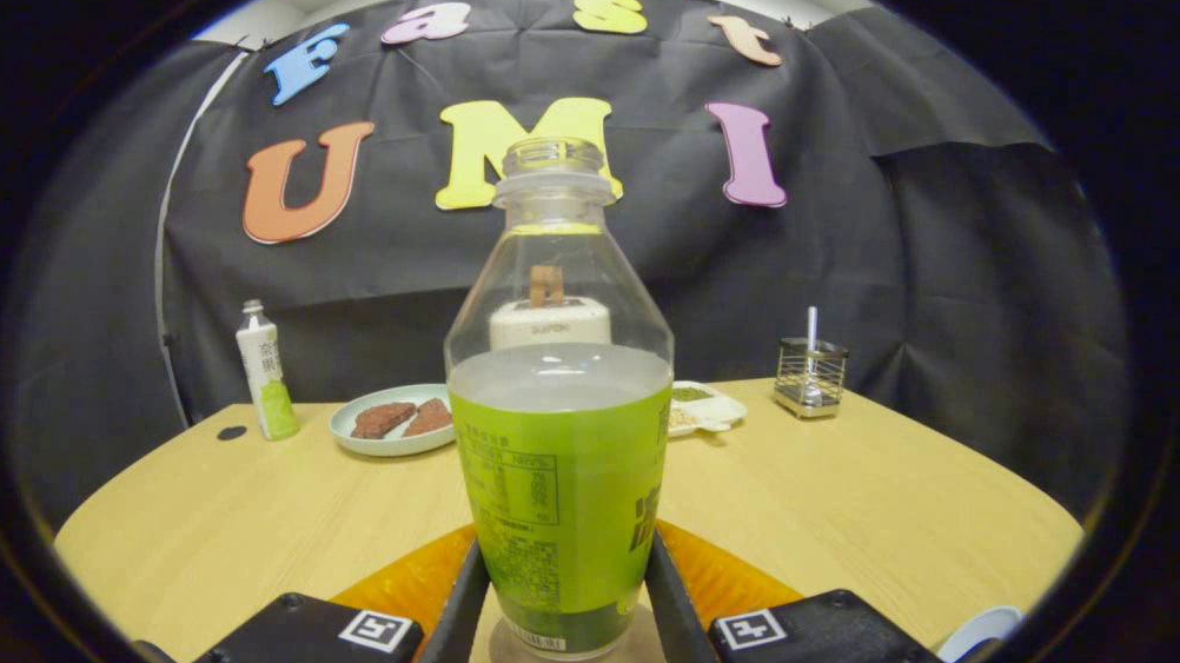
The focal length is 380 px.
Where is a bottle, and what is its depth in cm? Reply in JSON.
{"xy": [562, 342], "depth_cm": 8.8}
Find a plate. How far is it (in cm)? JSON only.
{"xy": [395, 444], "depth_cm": 35.8}
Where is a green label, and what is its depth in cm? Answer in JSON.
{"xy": [562, 468], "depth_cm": 8.5}
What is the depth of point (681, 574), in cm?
10.0
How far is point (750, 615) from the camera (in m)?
0.064
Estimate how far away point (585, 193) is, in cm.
9.5
